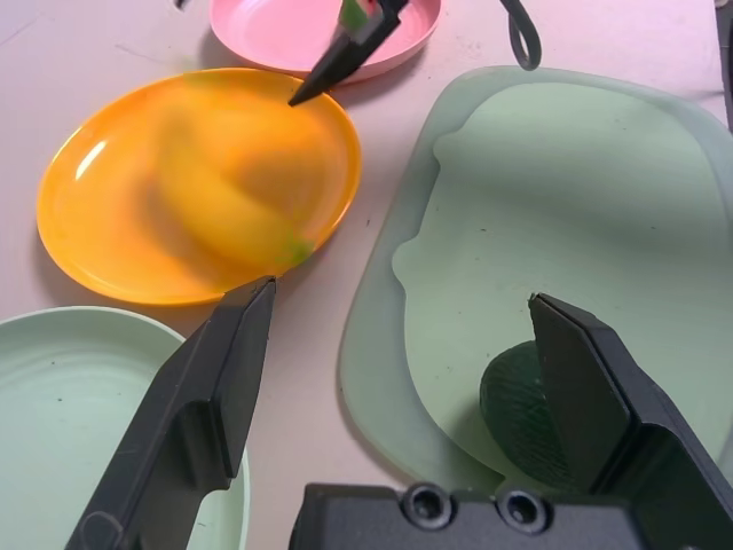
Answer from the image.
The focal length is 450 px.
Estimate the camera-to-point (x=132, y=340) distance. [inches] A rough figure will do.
The z-distance from the camera to point (x=132, y=340) is 9 inches.
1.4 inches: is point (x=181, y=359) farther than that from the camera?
Yes.
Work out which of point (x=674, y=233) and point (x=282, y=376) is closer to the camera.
Measured from the camera, the closer of point (x=674, y=233) and point (x=282, y=376) is point (x=282, y=376).
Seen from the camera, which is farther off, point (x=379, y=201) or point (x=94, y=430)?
Of point (x=379, y=201) and point (x=94, y=430), the one farther from the camera is point (x=379, y=201).
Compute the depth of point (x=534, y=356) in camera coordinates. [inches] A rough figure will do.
In camera coordinates, point (x=534, y=356) has a depth of 7 inches.
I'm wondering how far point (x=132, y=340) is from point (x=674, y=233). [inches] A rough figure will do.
Point (x=132, y=340) lies at a distance from point (x=674, y=233) of about 12 inches.
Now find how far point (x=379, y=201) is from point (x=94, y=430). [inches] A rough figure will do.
Measured in 3D, the distance from point (x=94, y=430) to point (x=379, y=201) is 8 inches.
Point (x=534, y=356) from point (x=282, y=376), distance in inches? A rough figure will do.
A straight line from point (x=534, y=356) to point (x=282, y=376) would be 5 inches long.
